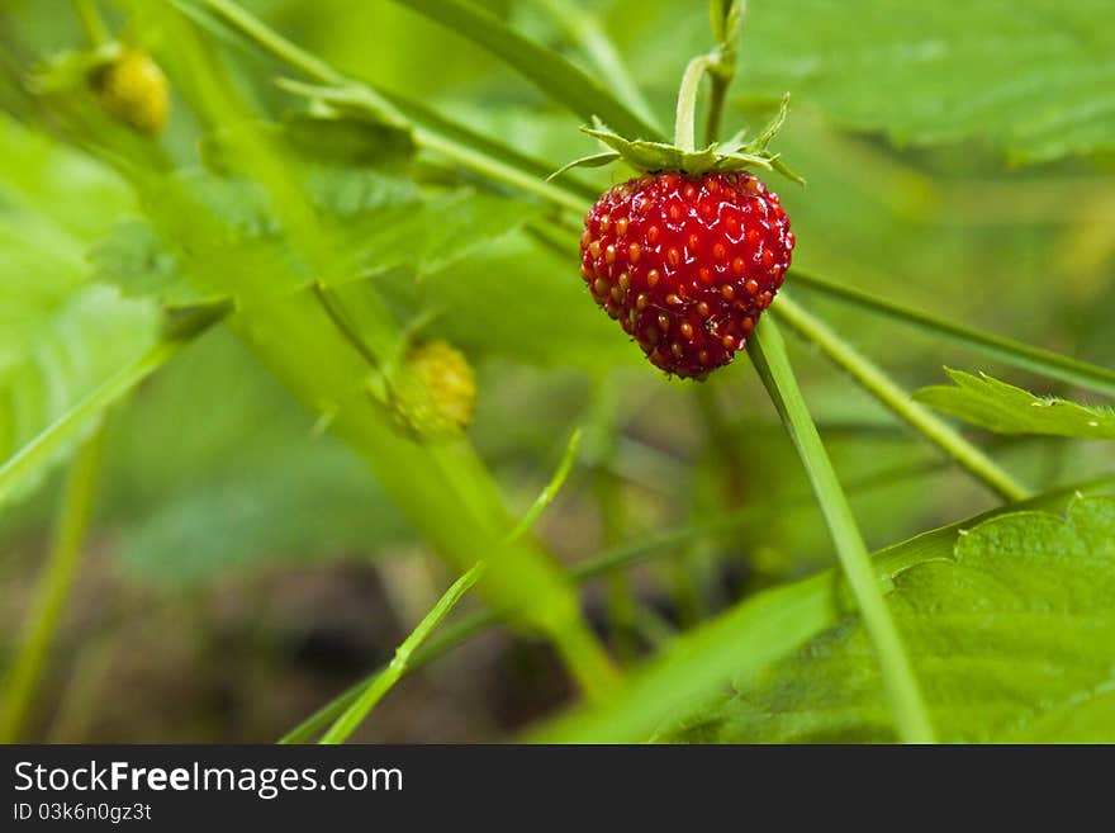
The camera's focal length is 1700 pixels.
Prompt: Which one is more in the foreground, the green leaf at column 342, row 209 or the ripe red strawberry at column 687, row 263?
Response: the ripe red strawberry

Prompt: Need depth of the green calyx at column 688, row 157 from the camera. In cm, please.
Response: 10.1 cm

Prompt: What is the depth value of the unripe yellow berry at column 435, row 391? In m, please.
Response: 0.120 m

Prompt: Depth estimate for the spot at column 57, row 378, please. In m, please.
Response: 0.153 m

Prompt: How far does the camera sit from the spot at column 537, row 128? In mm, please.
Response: 165 mm

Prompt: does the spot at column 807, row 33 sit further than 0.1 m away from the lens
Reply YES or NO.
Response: YES

